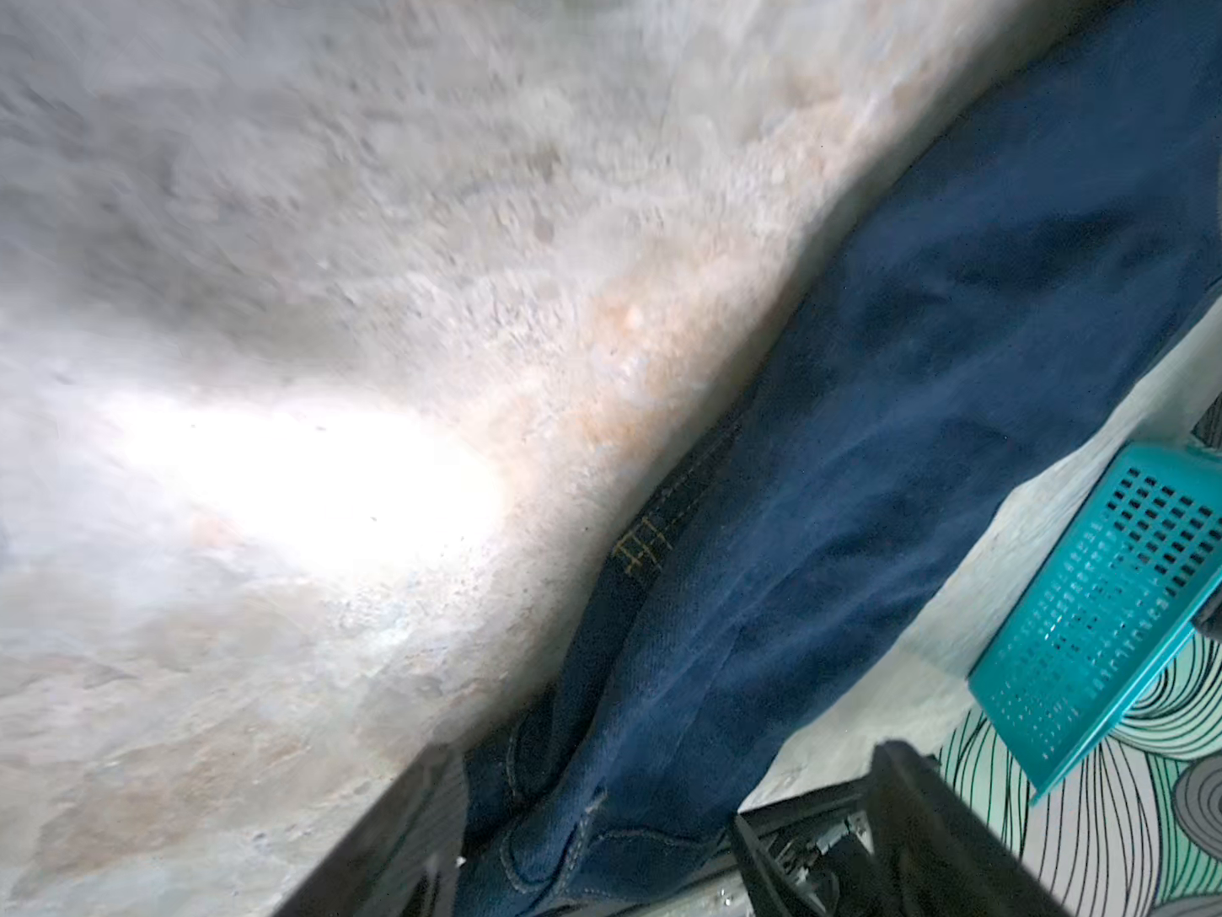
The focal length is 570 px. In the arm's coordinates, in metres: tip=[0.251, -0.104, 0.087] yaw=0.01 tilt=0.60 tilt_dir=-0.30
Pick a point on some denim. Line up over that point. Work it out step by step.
Denim: pixel (1056, 239)
Where the gripper would land: (505, 482)
Error right in the image ≈ 0.186 m
Error up in the image ≈ 0.032 m
Image right, in the arm's axes = (cos(yaw), sin(yaw)) = (cos(0.01), sin(0.01)) = (1.000, 0.010)
Image up, in the arm's axes = (-sin(yaw), cos(yaw)) = (-0.010, 1.000)
Move = error right × image right + error up × image up = 0.186 × (1.000, 0.010) + 0.032 × (-0.010, 1.000) = (0.186, 0.034) m
New position = tip + move = (0.251, -0.104) + (0.186, 0.034) = (0.437, -0.070) m
Length of the move = √(0.186² + 0.034²) = 0.189 m
Lined up already (within 0.02 m)? 0.189 ≥ 0.02, so no
